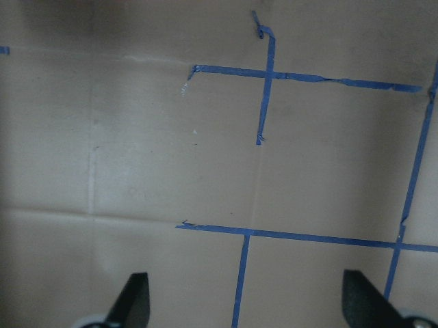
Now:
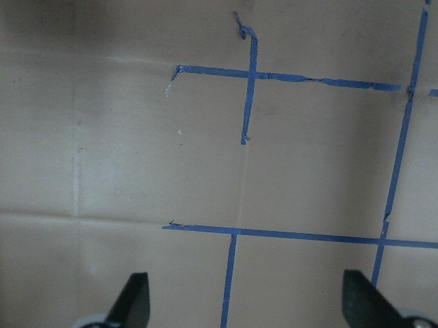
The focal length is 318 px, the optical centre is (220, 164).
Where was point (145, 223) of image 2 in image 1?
[159, 222]
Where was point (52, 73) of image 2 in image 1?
[69, 72]
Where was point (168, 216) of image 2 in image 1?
[181, 216]
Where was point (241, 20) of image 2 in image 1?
[259, 20]
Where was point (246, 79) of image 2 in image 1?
[263, 79]
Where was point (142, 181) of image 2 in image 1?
[157, 180]
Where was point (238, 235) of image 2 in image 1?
[251, 236]
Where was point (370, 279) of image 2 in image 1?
[383, 283]
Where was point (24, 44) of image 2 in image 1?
[43, 42]
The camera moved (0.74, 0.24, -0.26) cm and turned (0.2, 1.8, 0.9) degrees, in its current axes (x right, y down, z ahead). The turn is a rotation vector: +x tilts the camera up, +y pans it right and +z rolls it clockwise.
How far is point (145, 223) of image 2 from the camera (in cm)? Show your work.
In image 1: (159, 222)
Lens distortion: small
With the camera's turn undone = (159, 222) rotated by (-0.2, -1.8, -0.9) degrees = (149, 225)
Parallax in x = 149 - 145 = 4 px, too small to triangulate
Depth by eye: about 49.6 cm
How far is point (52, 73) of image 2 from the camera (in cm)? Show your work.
In image 1: (69, 72)
Lens distortion: small
With the camera's turn undone = (69, 72) rotated by (-0.2, -1.8, -0.9) degrees = (55, 74)
Parallax in x = 55 - 52 = 3 px, too small to triangulate
Depth by eye: about 45.1 cm
